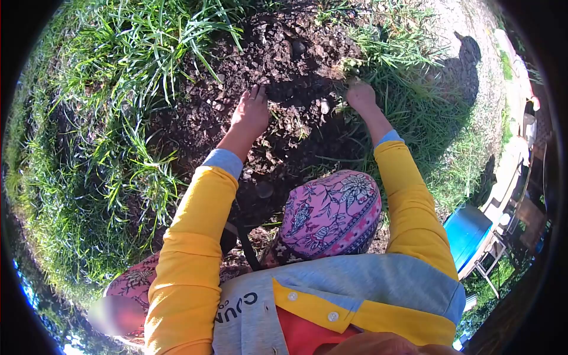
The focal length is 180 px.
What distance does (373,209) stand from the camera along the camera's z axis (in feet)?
0.747

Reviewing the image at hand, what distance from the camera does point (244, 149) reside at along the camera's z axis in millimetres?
331

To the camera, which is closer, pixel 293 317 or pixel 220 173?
pixel 293 317

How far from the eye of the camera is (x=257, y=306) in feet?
0.527

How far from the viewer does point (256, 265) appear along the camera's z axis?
35.4 centimetres

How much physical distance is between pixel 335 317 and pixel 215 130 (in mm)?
462

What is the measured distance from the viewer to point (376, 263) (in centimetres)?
20.4

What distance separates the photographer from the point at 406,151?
310 millimetres

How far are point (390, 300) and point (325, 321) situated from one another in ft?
0.249

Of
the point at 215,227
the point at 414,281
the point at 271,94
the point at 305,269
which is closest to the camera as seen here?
the point at 414,281

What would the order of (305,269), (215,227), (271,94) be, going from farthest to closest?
(271,94)
(215,227)
(305,269)

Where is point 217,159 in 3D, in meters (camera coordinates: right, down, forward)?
(-0.105, -0.032, 0.285)

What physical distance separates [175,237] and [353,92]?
469 mm

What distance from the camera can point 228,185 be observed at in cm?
27.4

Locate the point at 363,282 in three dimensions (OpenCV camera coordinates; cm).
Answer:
(10.5, 13.2, 18.6)

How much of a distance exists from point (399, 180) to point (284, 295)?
0.294m

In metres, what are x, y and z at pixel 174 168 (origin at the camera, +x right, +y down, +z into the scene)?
(-0.298, -0.028, 0.447)

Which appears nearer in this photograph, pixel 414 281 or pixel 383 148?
pixel 414 281

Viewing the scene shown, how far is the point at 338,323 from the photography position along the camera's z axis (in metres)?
0.138

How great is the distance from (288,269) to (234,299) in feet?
0.271

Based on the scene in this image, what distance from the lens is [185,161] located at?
46.0 cm

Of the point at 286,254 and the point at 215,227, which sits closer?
the point at 215,227

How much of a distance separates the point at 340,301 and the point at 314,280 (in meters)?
0.049
